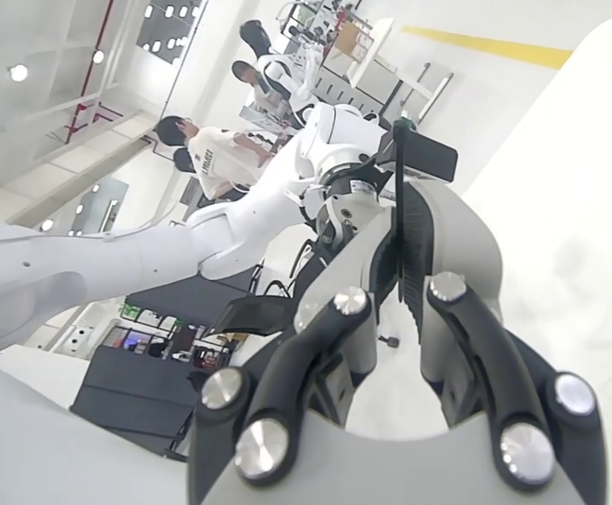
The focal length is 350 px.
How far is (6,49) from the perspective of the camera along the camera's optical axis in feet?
16.699

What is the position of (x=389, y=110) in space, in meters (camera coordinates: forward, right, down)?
(3.380, 0.876, -1.477)

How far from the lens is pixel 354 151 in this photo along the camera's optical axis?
38.5 cm

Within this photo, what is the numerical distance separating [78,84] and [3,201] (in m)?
2.152

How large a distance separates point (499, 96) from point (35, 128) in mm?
6710

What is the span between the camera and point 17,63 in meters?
5.356

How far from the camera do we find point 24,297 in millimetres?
485

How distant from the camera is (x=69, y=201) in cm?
640.6

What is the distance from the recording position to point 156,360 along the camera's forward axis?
16.213 ft

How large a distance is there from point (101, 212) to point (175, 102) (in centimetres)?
229.5

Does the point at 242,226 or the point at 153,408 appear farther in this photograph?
the point at 153,408

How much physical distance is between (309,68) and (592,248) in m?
2.682

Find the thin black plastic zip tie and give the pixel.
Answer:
(397, 153)

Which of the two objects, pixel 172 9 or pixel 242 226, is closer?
pixel 242 226

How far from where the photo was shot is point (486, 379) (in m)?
0.066

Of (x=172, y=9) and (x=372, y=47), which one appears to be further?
(x=172, y=9)

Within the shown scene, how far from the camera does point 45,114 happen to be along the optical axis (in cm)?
619.6

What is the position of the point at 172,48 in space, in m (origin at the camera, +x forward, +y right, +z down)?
(6.561, -2.259, -3.651)
